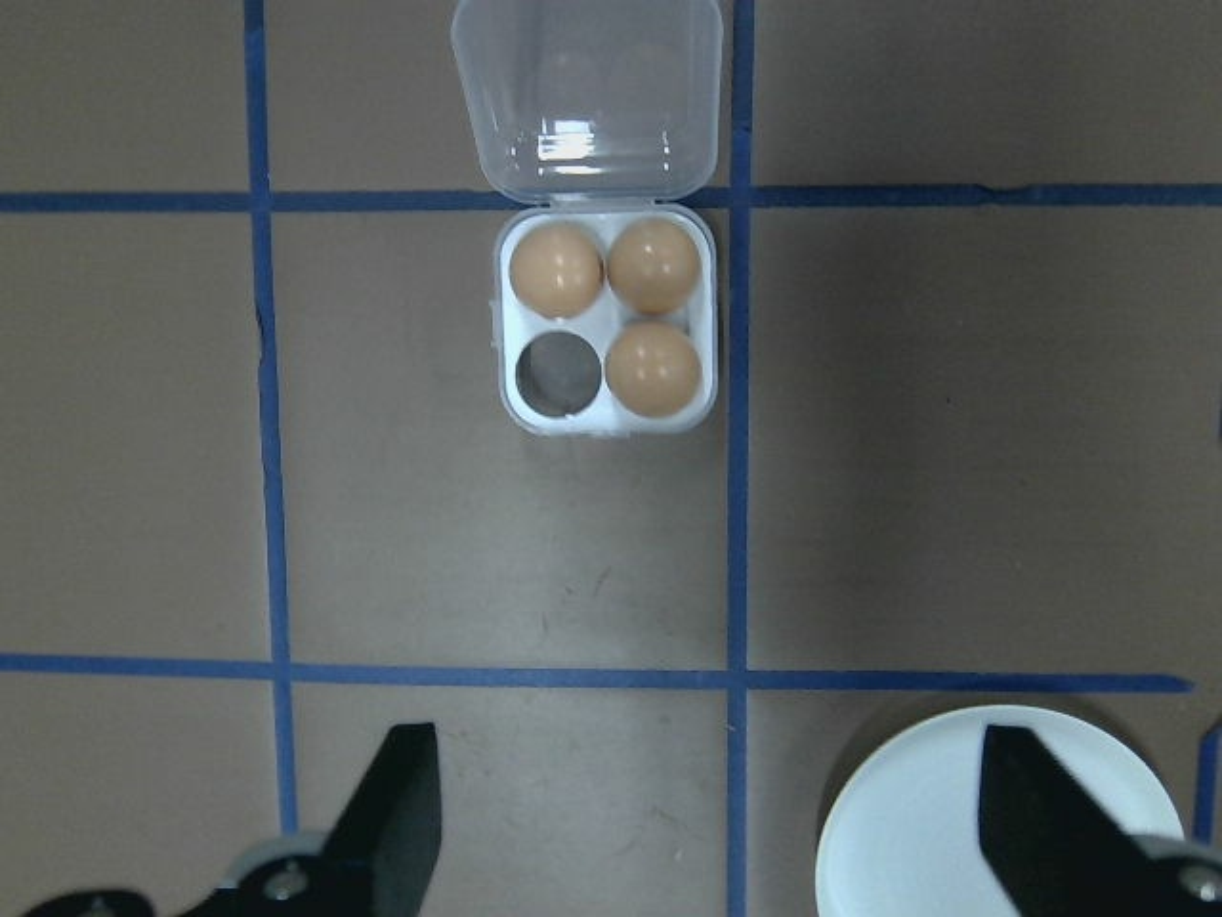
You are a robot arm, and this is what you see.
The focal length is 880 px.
To fit around the brown egg near x=652, y=358, the fingers should spread 4.2 cm.
Given the plate and the brown egg near x=652, y=358, the farther one from the lens is the plate.
